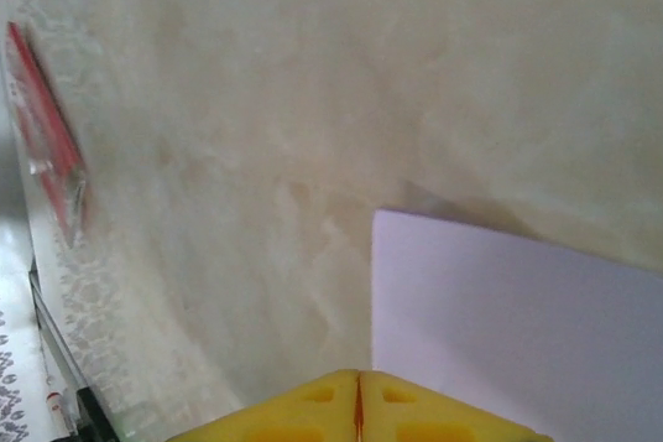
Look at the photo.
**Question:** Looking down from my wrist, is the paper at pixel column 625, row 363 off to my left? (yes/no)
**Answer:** No.

